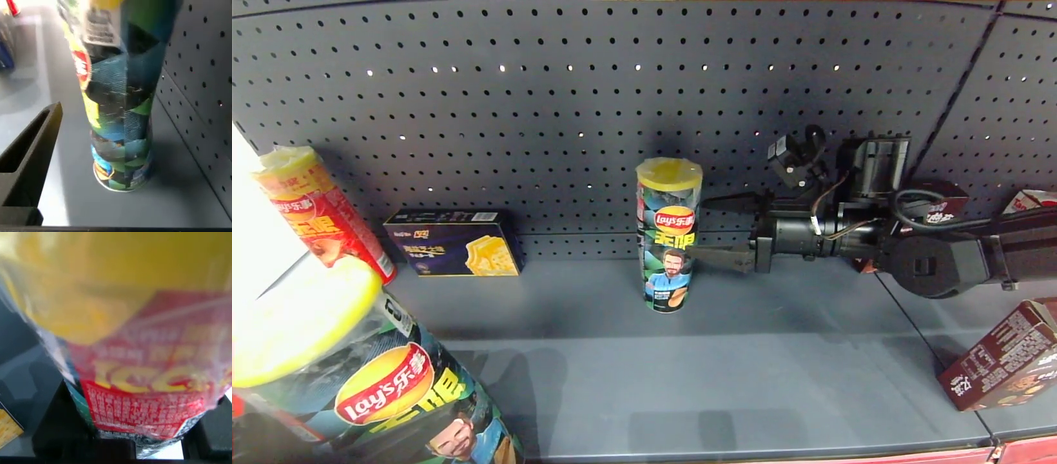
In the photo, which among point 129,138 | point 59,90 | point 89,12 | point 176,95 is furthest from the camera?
point 59,90

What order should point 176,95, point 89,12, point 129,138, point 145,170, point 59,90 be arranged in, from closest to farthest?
point 89,12 < point 129,138 < point 145,170 < point 176,95 < point 59,90

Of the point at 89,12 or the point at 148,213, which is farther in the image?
the point at 148,213

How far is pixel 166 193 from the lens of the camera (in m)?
0.234

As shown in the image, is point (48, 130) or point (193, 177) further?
point (193, 177)

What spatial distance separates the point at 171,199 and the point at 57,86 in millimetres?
252

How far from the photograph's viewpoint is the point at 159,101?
321 millimetres

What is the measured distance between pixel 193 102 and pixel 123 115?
125 mm

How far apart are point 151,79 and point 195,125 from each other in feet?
0.455

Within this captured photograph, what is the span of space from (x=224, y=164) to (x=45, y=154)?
0.547 ft

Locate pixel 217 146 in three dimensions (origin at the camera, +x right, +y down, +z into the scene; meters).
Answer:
(0.097, 0.029, 0.196)

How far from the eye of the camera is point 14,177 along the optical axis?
0.075 meters

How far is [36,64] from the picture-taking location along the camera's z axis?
409 mm

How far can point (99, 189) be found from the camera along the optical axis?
0.245 m

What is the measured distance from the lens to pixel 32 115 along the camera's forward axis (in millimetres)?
321

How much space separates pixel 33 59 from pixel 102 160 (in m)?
0.321

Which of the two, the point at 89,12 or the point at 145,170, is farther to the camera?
the point at 145,170

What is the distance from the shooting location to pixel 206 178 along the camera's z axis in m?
0.233

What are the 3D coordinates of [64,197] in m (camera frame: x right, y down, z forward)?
(-0.058, 0.092, 0.241)

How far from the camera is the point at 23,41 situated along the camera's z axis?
46.0 cm

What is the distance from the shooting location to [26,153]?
0.090 metres

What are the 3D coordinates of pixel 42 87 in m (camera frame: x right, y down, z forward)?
(-0.124, -0.049, 0.364)

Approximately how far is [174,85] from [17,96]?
9.83 inches
